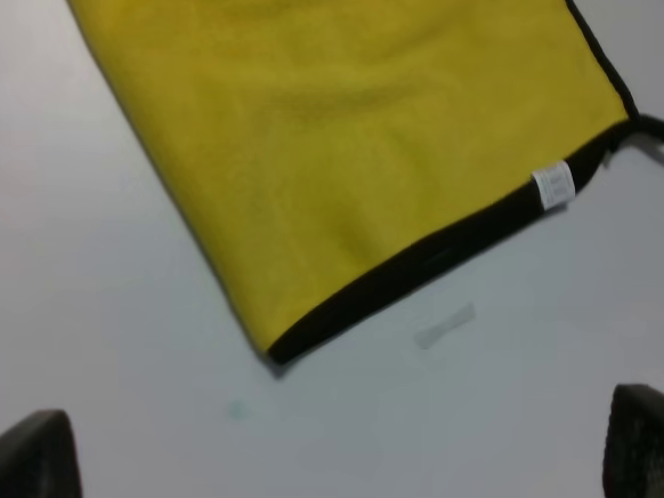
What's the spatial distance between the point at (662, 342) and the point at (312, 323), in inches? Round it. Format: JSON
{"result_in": 9}
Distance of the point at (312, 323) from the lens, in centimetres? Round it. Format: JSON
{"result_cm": 33}
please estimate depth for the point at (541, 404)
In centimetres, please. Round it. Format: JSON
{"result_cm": 37}
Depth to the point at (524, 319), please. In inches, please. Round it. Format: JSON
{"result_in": 15}
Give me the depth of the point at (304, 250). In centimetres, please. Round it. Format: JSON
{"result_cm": 34}
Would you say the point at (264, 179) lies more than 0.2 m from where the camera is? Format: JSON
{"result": true}
